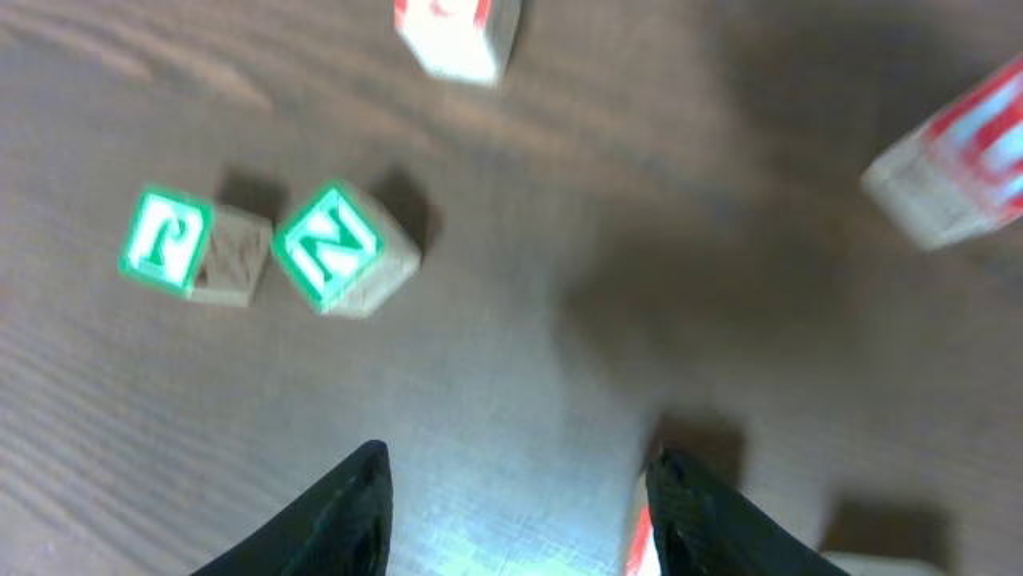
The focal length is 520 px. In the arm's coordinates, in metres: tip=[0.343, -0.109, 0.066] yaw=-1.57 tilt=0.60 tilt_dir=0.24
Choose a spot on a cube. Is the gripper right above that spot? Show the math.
Cube: at (197, 247)
Spot straight below the gripper: (548, 423)
Offset right in the picture ≈ -0.109 m
Offset up in the picture ≈ 0.054 m
Picture right, in the arm's axes = (cos(yaw), sin(yaw)) = (cos(-1.57), sin(-1.57)) = (0.001, -1.000)
Picture up, in the arm's axes = (-sin(yaw), cos(yaw)) = (1.000, 0.001)
Move = offset right × picture right + offset up × picture up = -0.109 × (0.001, -1.000) + 0.054 × (1.000, 0.001) = (0.054, 0.109) m
Goal = tip + move = (0.343, -0.109) + (0.054, 0.109) = (0.397, 0.000) m
Length of the move = √(0.054² + 0.109²) = 0.122 m
Lined up (within 0.02 m)? 0.122 ≥ 0.02, so no
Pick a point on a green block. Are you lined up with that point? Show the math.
Green block: at (328, 242)
Spot straight below the gripper: (548, 423)
Offset right in the picture ≈ -0.063 m
Offset up in the picture ≈ 0.054 m
Picture right, in the arm's axes = (cos(yaw), sin(yaw)) = (cos(-1.57), sin(-1.57)) = (0.001, -1.000)
Picture up, in the arm's axes = (-sin(yaw), cos(yaw)) = (1.000, 0.001)
Move = offset right × picture right + offset up × picture up = -0.063 × (0.001, -1.000) + 0.054 × (1.000, 0.001) = (0.054, 0.063) m
Goal = tip + move = (0.343, -0.109) + (0.054, 0.063) = (0.397, -0.046) m
Length of the move = √(0.054² + 0.063²) = 0.083 m
Lined up (within 0.02 m)? 0.083 ≥ 0.02, so no
